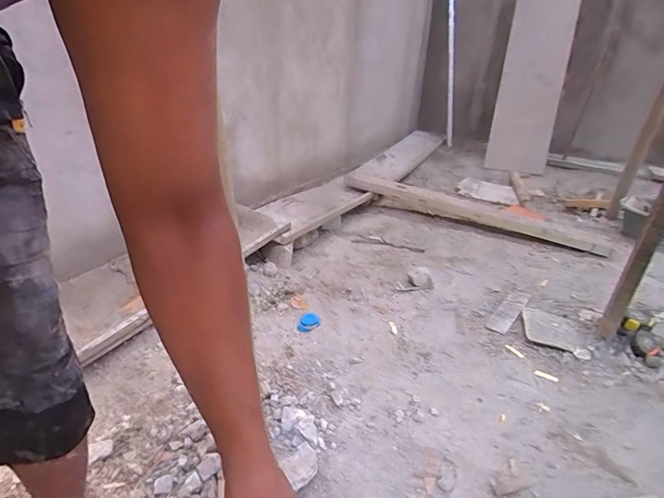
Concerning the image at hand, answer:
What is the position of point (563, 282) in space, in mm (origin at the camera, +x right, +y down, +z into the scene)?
(977, 140, 1619)

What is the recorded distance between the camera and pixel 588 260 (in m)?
1.802

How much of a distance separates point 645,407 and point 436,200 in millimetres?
1335

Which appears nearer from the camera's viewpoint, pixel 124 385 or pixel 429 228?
pixel 124 385

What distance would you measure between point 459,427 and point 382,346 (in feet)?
1.069

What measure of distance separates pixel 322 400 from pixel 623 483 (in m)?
0.681

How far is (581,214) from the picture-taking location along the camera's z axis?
2381mm

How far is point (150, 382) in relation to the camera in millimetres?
1006

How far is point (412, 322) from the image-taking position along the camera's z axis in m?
1.295

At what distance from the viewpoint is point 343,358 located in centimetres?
112.5

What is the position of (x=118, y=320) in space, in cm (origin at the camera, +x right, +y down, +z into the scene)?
(-61.9, 20.8, 111.3)

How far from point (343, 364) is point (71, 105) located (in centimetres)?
104.7

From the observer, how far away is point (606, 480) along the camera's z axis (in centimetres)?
83.4

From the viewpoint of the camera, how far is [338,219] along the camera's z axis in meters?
2.017

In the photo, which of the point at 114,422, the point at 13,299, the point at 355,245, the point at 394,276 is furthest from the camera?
the point at 355,245

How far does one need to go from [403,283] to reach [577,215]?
155.3 cm

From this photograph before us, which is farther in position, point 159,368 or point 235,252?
point 159,368

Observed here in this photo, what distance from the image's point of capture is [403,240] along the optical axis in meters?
1.857

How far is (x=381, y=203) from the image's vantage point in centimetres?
229.0

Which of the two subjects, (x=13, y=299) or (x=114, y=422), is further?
(x=114, y=422)

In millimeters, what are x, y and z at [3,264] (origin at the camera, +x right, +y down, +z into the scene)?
(-358, 17, 419)

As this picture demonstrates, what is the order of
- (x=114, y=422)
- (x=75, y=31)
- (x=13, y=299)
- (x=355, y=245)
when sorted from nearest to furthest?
(x=75, y=31) → (x=13, y=299) → (x=114, y=422) → (x=355, y=245)

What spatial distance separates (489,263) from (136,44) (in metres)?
1.714
